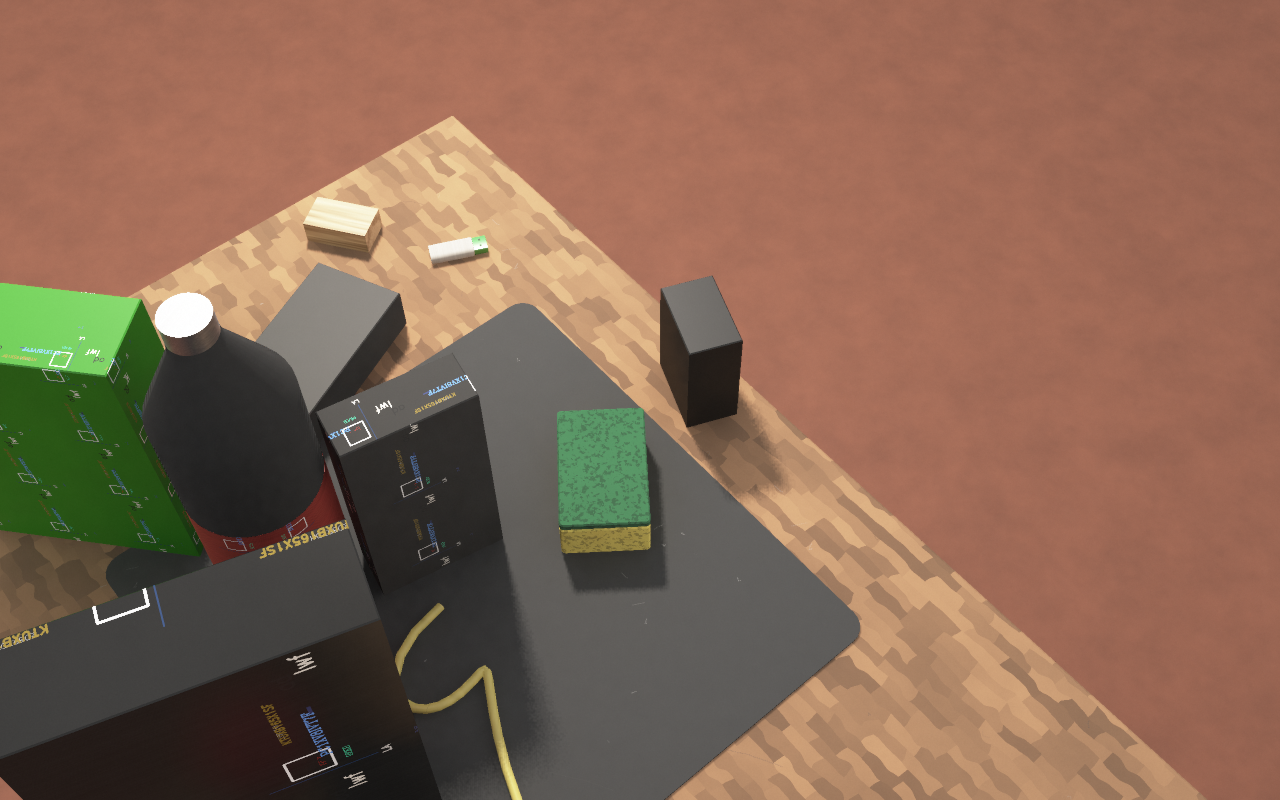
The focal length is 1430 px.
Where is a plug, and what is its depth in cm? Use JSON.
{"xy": [458, 249], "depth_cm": 117.6}
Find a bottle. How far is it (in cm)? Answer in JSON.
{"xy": [234, 435], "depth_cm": 78.1}
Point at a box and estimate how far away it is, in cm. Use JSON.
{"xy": [414, 471], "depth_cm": 90.6}
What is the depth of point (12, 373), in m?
0.855
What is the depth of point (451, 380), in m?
0.887
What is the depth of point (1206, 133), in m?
2.177
